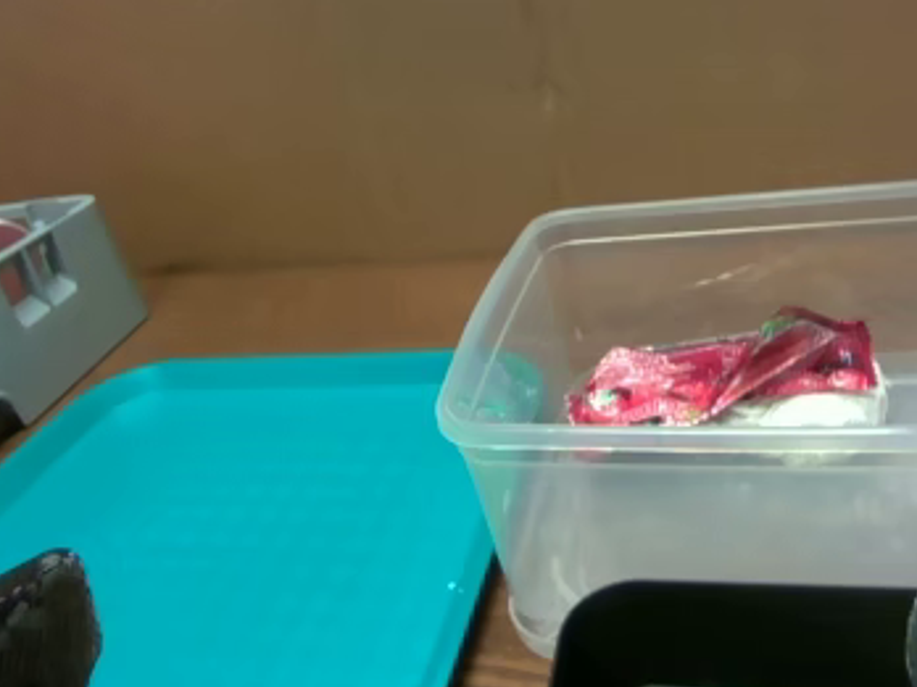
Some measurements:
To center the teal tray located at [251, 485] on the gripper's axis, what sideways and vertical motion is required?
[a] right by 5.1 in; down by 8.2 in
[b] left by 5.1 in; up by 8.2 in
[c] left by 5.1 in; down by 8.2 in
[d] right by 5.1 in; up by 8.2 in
[c] left by 5.1 in; down by 8.2 in
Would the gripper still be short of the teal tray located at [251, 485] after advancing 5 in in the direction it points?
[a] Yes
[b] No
[a] Yes
